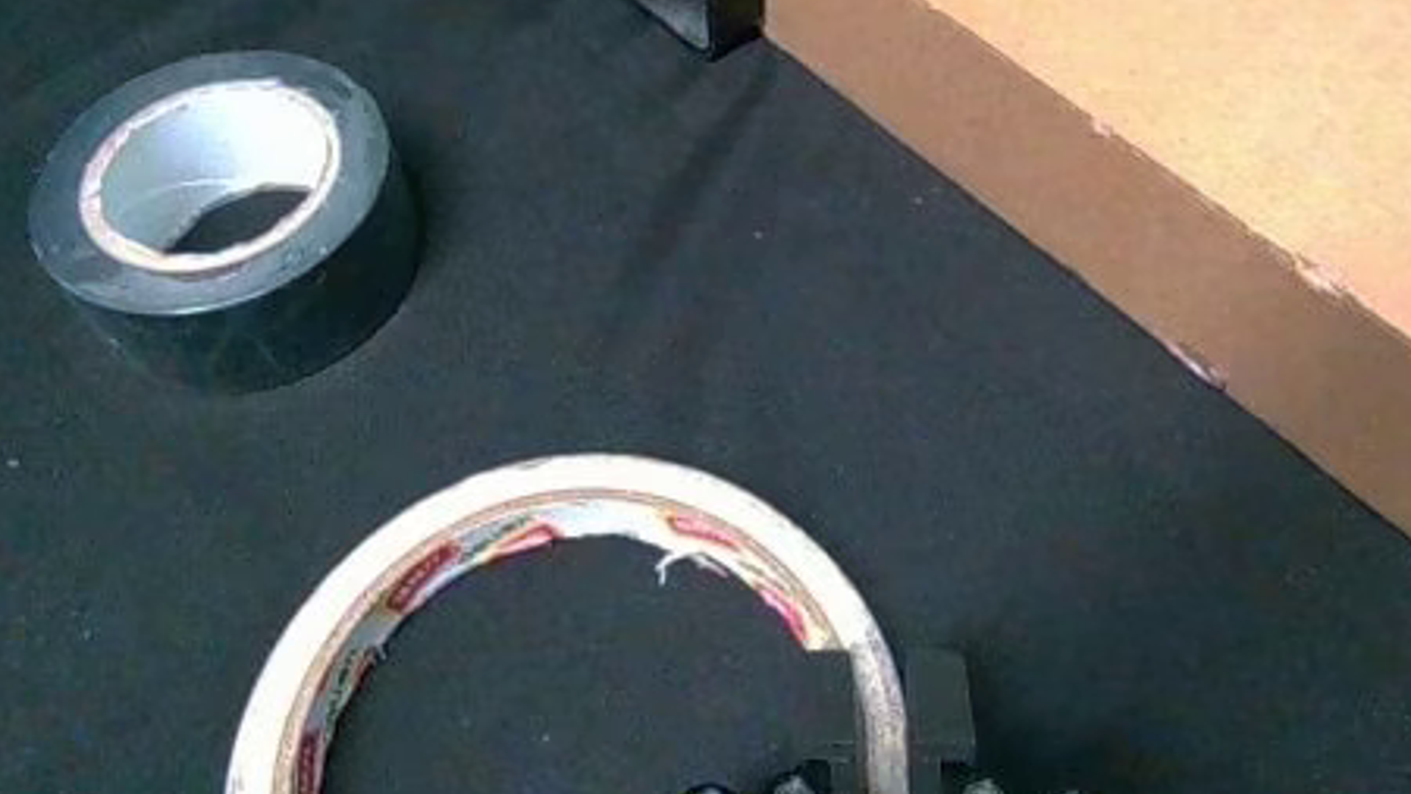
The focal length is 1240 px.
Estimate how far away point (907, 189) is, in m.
0.242
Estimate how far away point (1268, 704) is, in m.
0.184
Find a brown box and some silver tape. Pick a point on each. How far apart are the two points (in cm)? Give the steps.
Brown box: pixel (1393, 70), depth ≈ 26.6 cm
Silver tape: pixel (236, 305), depth ≈ 19.5 cm
Difference across the image ≈ 22.2 cm
Depth difference = 26.6 − 19.5 = 7.1 cm
Straight-line distance = √(difference across the image² + depth difference²) = √(22.2² + 7.1²) = 23.3 cm
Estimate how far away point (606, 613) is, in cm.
19.0
